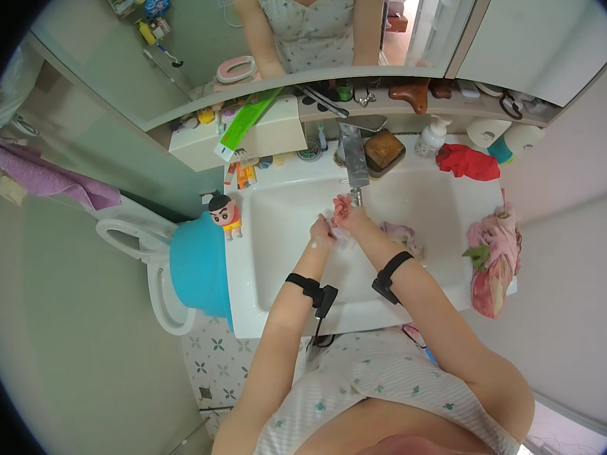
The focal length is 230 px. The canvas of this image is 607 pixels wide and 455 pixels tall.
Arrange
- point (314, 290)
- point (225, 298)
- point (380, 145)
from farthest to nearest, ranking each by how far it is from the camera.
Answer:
point (225, 298), point (380, 145), point (314, 290)

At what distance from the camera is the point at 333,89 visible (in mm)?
291

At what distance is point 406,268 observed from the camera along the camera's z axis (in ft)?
1.258

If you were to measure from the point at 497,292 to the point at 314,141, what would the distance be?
1.932 ft

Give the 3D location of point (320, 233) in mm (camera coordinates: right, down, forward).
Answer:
(39, 14, 524)

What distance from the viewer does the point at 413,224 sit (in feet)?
2.012

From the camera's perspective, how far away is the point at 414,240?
2.025 feet

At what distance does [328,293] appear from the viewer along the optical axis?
18.10 inches

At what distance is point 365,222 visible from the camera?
1.580 ft

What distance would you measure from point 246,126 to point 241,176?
29.0cm

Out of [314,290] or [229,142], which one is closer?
[229,142]

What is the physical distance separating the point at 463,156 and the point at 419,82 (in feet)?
1.069

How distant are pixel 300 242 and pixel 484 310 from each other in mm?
500

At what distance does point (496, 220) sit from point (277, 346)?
0.584 meters

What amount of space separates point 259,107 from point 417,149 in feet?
1.423

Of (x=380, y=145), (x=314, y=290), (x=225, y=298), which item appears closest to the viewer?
(x=314, y=290)

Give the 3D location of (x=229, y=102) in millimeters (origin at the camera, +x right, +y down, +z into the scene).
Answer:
(-125, -202, 329)

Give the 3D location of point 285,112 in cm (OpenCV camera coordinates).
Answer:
(-3.0, -16.9, 31.5)

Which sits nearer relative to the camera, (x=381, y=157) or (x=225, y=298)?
(x=381, y=157)

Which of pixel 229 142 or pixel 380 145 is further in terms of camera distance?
pixel 380 145

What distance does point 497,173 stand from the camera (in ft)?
1.602

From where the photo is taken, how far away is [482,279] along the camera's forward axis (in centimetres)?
43.1

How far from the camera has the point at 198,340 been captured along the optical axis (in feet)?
4.433
